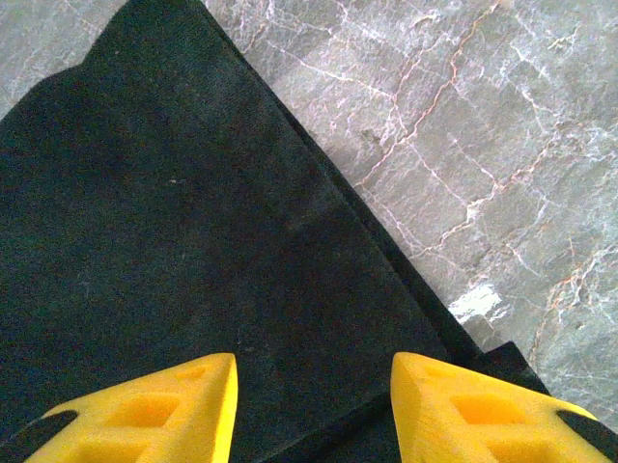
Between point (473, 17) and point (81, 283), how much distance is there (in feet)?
0.473

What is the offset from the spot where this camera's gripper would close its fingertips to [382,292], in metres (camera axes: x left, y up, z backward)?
(-0.022, 0.015, -0.027)

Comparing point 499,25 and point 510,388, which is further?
point 499,25

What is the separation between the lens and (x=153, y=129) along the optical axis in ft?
0.378

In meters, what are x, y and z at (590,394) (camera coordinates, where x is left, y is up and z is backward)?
(-0.093, -0.056, -0.125)

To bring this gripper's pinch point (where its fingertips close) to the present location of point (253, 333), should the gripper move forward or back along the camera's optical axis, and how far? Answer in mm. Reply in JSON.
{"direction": "forward", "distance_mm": 29}

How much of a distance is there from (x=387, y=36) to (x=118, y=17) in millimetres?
83

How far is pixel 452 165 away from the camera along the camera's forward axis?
117 millimetres

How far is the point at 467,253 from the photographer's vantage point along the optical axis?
12.1cm

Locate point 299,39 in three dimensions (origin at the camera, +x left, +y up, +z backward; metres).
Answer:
(0.004, 0.058, -0.115)

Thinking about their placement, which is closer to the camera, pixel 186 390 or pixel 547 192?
pixel 186 390

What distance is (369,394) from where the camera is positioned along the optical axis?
0.120m

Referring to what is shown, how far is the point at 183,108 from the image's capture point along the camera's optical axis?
116mm

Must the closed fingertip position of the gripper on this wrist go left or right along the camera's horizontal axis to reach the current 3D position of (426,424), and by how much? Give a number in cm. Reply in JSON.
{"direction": "right", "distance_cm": 2.0}

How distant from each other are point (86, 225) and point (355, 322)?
0.089 meters

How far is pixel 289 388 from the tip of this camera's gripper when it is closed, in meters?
0.035

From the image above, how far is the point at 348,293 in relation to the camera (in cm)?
12.0

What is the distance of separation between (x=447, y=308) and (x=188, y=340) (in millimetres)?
84

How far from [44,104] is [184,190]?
0.047m

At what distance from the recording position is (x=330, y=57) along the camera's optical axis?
0.377ft

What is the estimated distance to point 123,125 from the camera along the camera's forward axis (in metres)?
0.114

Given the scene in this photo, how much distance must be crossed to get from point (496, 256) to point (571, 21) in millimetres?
73

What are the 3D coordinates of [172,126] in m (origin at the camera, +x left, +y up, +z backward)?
(0.043, 0.031, -0.116)

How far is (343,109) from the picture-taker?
11.7cm
